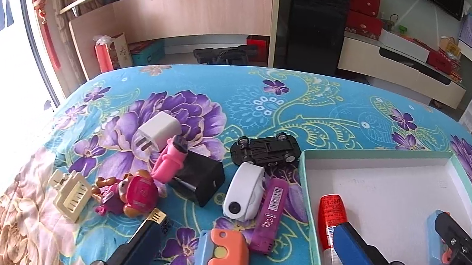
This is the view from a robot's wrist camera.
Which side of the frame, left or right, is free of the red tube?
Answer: left
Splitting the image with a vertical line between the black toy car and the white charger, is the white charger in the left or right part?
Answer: left
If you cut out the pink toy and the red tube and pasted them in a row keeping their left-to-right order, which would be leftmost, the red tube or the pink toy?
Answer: the pink toy
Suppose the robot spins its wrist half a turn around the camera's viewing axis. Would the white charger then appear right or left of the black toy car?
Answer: right
